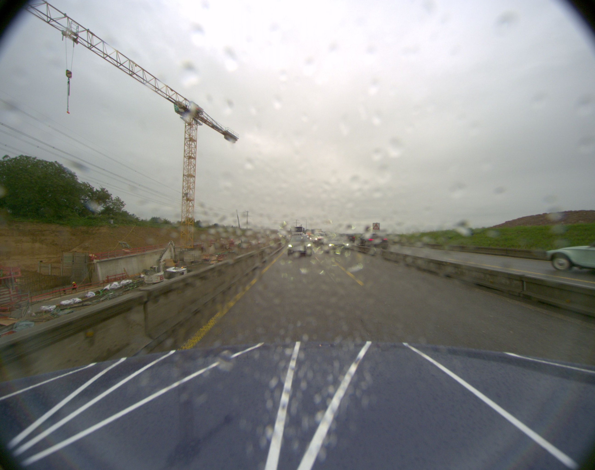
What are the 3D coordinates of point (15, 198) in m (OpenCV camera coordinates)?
(-62.04, -8.56, 45.73)

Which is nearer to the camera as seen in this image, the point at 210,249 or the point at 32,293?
the point at 32,293

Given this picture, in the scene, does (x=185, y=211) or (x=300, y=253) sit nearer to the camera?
(x=300, y=253)

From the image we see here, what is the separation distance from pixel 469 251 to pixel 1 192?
306ft

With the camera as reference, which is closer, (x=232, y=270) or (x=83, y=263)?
(x=232, y=270)

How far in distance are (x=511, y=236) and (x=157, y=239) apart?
230 feet

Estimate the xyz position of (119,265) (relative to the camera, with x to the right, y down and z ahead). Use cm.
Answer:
(-3364, 538, 3932)

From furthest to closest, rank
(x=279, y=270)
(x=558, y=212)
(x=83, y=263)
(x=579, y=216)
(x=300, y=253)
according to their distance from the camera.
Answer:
1. (x=83, y=263)
2. (x=558, y=212)
3. (x=579, y=216)
4. (x=300, y=253)
5. (x=279, y=270)

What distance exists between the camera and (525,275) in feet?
24.7

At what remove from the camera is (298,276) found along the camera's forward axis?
323 inches

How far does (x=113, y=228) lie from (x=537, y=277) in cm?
6705

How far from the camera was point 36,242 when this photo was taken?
134ft

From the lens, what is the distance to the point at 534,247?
16643mm

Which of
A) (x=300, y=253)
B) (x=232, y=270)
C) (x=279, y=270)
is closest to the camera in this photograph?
(x=232, y=270)

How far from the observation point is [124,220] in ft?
186

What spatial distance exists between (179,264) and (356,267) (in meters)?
33.9

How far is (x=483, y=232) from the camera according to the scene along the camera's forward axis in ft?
78.8

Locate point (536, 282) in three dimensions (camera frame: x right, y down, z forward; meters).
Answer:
(7.48, 1.41, 6.57)

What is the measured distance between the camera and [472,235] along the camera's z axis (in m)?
25.0

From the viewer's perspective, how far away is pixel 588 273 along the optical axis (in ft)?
25.6

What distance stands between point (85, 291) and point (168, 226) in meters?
45.6

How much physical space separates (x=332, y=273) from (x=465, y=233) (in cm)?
2660

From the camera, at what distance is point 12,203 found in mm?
45339
